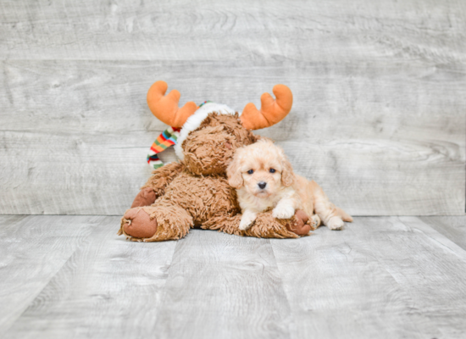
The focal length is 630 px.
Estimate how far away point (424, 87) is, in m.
1.521
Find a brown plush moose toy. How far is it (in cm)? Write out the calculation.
Position in the image: (204, 171)
Edge pixels: (158, 241), (277, 85)
Span in pixels = √((277 - 158)² + (241 - 85)²) = 196 px
True span ≈ 43.0 cm
Distance = focal length · true span / span in pixels = 630 · 43.0 / 196 = 138.2 cm
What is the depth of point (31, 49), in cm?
146.5
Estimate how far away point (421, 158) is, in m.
1.541
